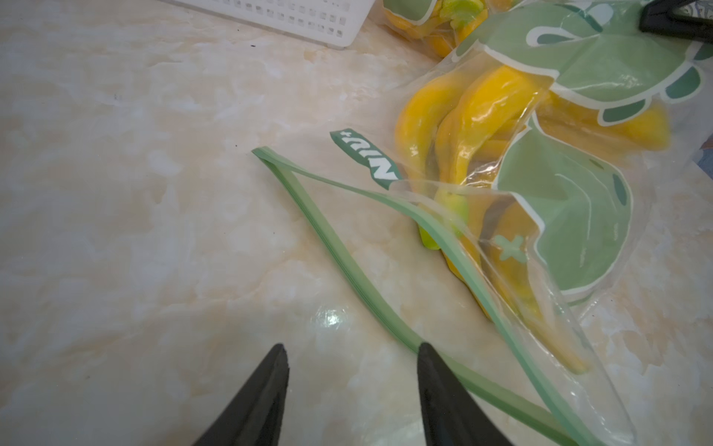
1. Tell me which way, left or right, the TCP should go for the white perforated plastic basket located at (325, 20).
left
2. In this picture, the green zip strip located at (511, 403) is left of the gripper or right?
right
3. Check the wrist cam and decide if the hand goes up or down to aim at the green zip strip located at (511, 403).
down
4. Robot, how far forward along the approach axis is the green zip strip located at (511, 403) from your fingertips in inches?
1
5. What forward advance puts the fingertips level with the white perforated plastic basket located at (325, 20) in inches?
10
6. What's the image-vertical offset of the white perforated plastic basket located at (325, 20) from the gripper's line in the wrist camera in inches?
6 up
